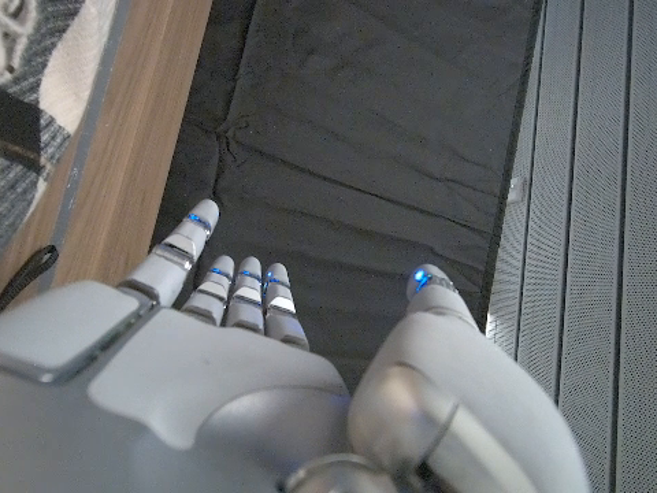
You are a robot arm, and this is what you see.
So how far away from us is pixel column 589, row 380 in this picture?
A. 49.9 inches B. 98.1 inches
A

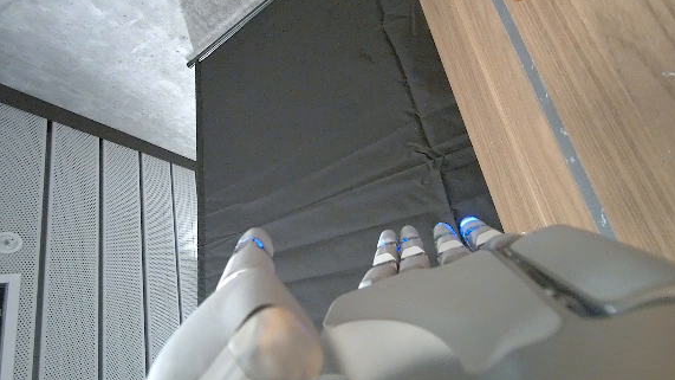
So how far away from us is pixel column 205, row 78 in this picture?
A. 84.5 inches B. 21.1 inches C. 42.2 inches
C

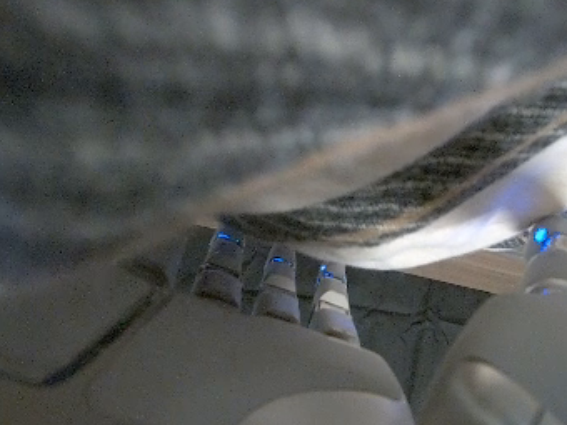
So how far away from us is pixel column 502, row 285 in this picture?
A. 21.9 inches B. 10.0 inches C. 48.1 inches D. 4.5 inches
A

